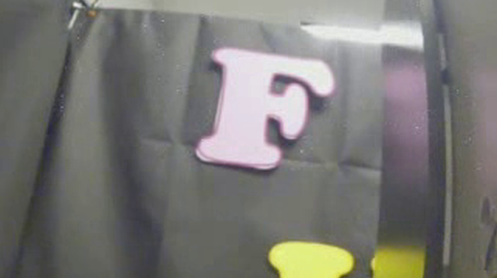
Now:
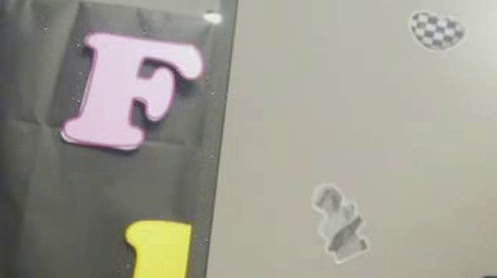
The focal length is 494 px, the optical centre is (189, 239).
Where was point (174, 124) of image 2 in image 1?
[310, 142]
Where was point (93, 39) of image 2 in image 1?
[221, 54]
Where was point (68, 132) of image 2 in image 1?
[203, 150]
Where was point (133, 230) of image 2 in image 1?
[277, 252]
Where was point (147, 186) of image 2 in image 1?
[288, 206]
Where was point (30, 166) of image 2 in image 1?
[165, 185]
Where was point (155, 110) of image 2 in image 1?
[290, 128]
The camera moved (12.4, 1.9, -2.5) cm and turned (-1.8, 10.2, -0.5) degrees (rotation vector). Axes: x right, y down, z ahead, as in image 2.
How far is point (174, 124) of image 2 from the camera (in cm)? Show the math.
In image 1: (310, 142)
Lens distortion: too large to triangulate
Depth ≈ 114.6 cm
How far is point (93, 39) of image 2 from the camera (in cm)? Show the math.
In image 1: (221, 54)
Lens distortion: too large to triangulate
Depth ≈ 116.9 cm
